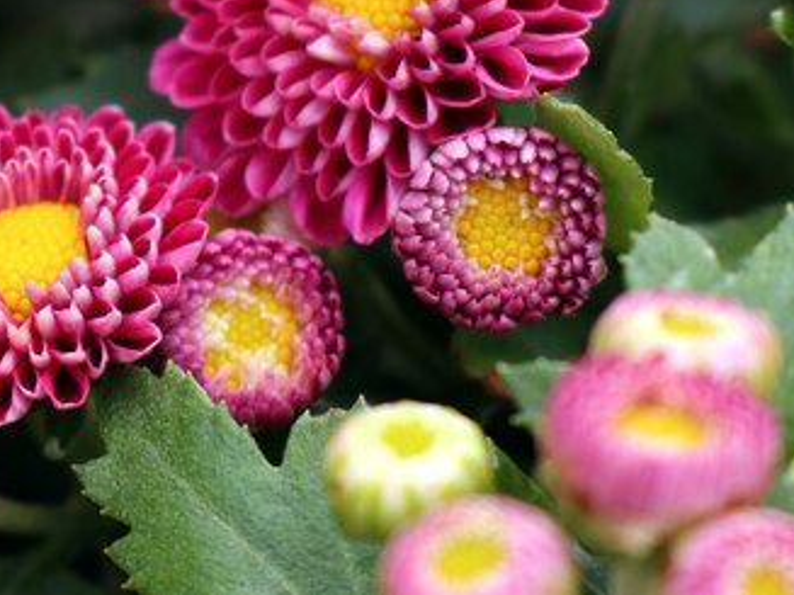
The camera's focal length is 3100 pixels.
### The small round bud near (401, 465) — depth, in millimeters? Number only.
268

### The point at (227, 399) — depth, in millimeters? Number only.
303

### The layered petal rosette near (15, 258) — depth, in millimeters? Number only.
303

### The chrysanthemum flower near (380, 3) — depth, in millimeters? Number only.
311

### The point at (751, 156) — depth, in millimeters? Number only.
390

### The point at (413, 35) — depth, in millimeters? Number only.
308

